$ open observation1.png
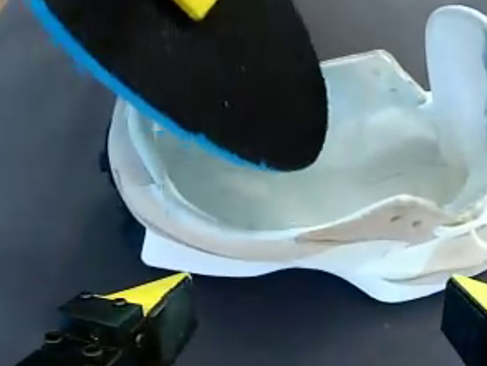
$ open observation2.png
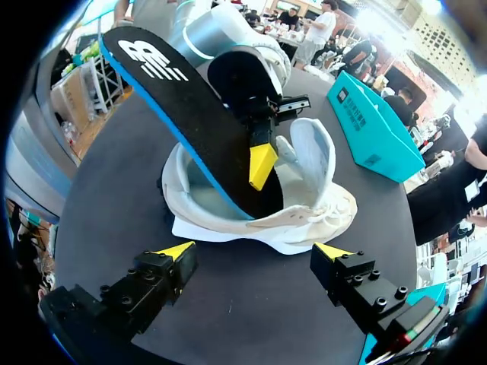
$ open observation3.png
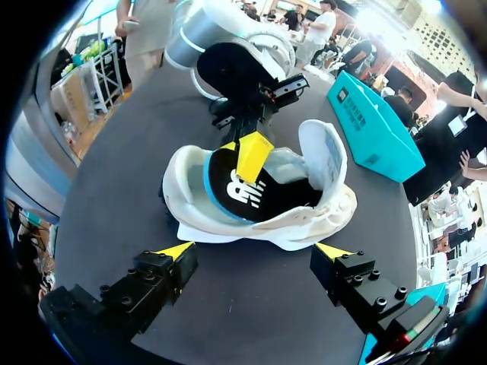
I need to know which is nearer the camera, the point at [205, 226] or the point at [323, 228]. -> the point at [205, 226]
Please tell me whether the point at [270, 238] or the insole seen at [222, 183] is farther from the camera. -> the point at [270, 238]
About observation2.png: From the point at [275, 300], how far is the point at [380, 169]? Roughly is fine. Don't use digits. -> four hundred fifty-one millimetres
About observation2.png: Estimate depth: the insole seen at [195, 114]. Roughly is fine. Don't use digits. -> ninety-one millimetres
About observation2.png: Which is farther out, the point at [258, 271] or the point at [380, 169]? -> the point at [380, 169]
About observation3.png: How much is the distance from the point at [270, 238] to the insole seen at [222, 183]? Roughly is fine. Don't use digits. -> one hundred one millimetres
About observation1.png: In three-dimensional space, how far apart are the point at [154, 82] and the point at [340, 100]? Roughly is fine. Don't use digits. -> one hundred nineteen millimetres
